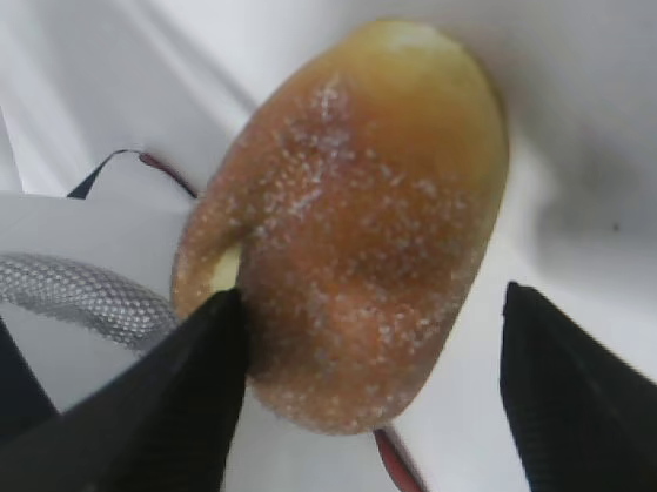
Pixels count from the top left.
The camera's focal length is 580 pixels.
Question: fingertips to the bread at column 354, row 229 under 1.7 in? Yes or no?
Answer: yes

